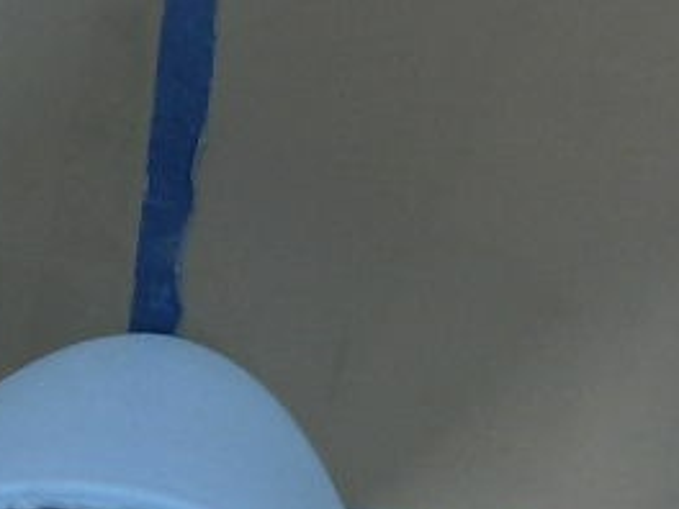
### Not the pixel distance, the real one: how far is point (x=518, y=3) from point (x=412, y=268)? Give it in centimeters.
Approx. 5.0 centimeters.

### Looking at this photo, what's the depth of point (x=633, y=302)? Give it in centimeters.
Approx. 22.1 centimeters.

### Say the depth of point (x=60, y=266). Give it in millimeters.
Approx. 213 millimeters.

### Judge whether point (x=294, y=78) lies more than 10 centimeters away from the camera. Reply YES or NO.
YES.

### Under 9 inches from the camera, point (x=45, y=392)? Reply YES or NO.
YES.

